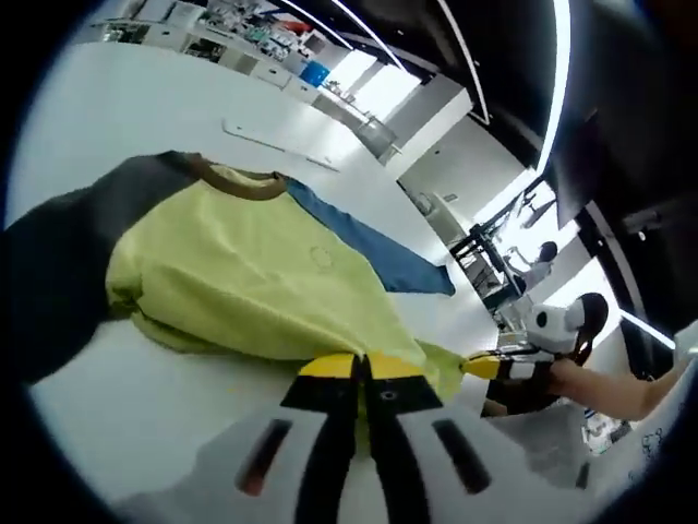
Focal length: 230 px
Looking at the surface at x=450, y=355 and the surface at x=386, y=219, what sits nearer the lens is the surface at x=450, y=355.
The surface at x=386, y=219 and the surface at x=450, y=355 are 345 millimeters apart.
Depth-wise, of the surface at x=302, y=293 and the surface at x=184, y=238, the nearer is the surface at x=184, y=238.
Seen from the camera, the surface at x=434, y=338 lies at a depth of 333 millimeters.
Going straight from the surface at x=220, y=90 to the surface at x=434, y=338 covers 711 millimeters.
